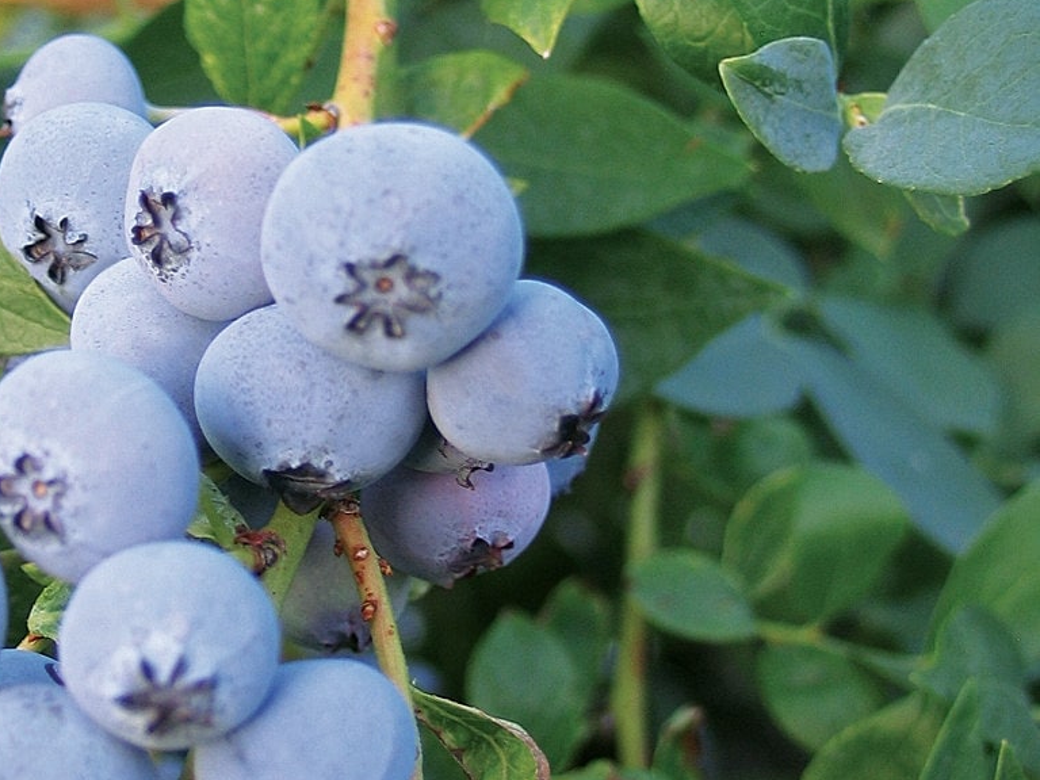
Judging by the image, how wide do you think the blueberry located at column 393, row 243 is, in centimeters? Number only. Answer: 1.6
